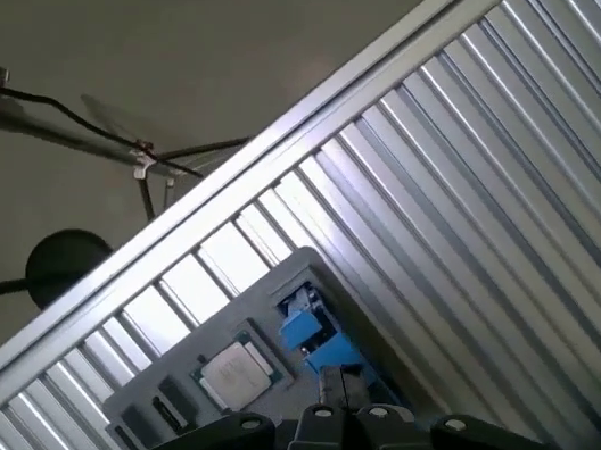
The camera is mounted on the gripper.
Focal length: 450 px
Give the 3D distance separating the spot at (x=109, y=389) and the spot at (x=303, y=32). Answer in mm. I get 1044 mm.
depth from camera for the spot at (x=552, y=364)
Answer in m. That's 0.341 m.
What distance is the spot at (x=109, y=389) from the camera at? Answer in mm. The camera is 348 mm from the spot at (x=109, y=389).
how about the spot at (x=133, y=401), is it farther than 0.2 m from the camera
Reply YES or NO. YES.
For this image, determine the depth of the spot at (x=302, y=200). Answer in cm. Roughly 34.8 cm from the viewpoint.
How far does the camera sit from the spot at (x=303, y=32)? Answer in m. It's about 1.173 m away.
